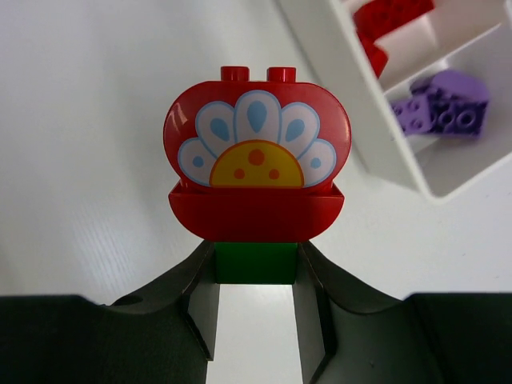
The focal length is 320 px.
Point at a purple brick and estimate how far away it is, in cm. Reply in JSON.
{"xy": [411, 111], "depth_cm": 27.1}
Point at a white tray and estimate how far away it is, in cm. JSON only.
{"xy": [446, 36], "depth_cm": 29.7}
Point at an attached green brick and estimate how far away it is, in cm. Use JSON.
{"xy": [244, 263], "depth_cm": 12.1}
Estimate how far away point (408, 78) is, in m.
0.248
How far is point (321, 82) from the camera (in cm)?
29.6
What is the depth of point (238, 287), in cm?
31.1
